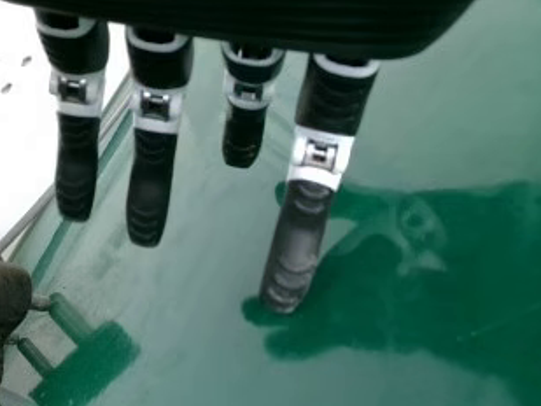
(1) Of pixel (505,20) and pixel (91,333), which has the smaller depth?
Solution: pixel (505,20)
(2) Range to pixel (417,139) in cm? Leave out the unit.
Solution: 13.3
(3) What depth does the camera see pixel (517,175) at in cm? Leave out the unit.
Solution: 10.6
